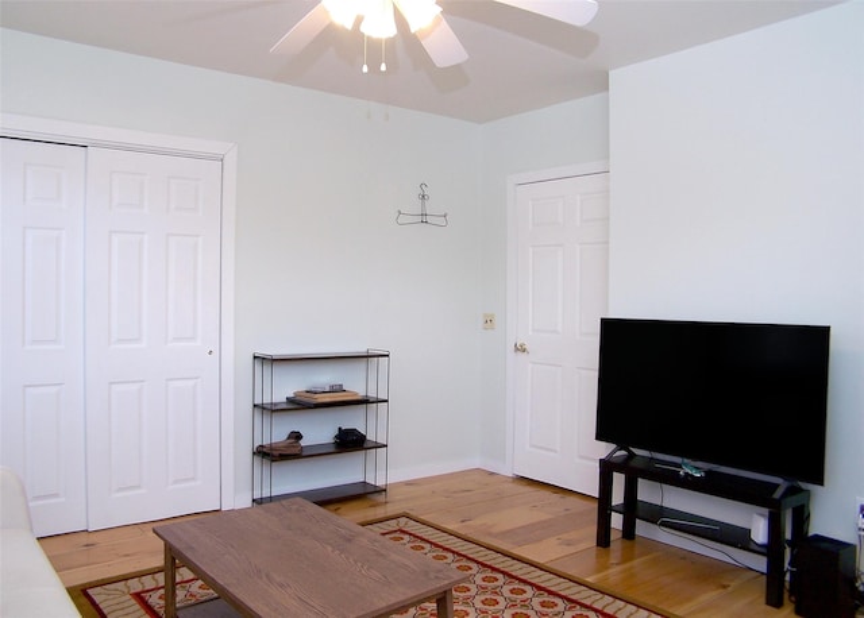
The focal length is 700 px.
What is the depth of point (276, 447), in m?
4.145
